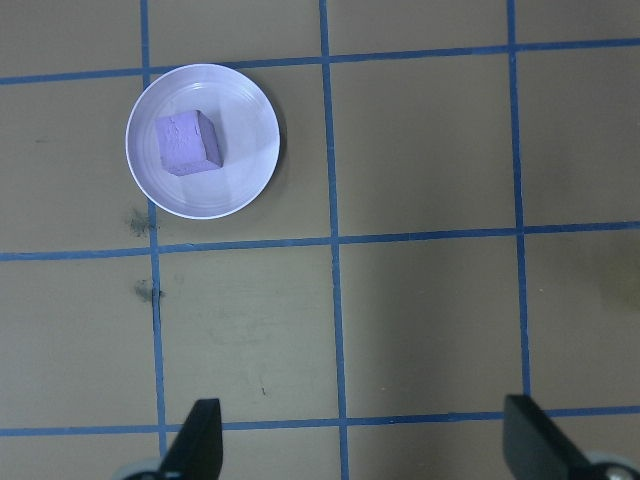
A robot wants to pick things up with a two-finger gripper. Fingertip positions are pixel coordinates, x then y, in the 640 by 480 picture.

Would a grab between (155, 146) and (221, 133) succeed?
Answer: Yes

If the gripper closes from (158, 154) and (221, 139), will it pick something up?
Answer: Yes

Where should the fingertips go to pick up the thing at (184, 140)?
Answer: [[157, 152], [221, 138]]

